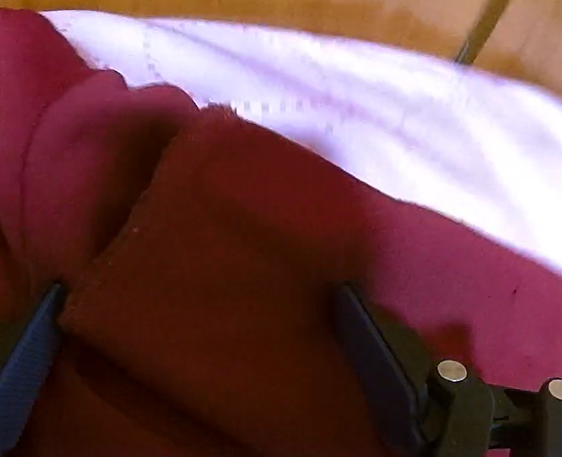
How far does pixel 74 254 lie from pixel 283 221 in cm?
6.4

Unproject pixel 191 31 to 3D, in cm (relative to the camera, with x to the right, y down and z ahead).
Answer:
(-5.4, -12.4, 23.8)

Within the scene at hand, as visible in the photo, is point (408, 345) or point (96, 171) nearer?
point (408, 345)

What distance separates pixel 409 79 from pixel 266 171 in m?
0.20

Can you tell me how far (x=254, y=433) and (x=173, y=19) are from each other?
0.28 meters

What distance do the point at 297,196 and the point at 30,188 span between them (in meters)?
0.09

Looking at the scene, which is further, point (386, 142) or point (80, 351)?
point (386, 142)

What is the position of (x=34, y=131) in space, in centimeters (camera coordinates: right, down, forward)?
(-8.3, -3.2, 12.0)

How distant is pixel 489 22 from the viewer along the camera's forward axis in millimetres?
312

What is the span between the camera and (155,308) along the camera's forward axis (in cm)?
10.4

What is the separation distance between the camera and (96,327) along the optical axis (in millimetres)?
97

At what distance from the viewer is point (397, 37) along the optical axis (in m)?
0.32

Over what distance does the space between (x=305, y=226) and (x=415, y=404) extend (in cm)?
6.7

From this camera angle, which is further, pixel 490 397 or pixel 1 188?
pixel 1 188

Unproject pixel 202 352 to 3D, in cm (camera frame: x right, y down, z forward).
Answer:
(-1.9, 3.2, 10.4)

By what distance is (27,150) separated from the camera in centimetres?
11.8

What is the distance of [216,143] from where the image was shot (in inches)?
5.22

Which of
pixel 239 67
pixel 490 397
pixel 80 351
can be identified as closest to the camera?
pixel 490 397

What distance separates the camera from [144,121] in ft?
0.43

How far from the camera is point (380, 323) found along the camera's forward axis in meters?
0.10

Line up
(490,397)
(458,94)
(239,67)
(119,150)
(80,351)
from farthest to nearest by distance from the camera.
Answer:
1. (458,94)
2. (239,67)
3. (119,150)
4. (80,351)
5. (490,397)

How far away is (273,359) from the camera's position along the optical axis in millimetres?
110

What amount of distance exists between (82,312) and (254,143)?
78 mm
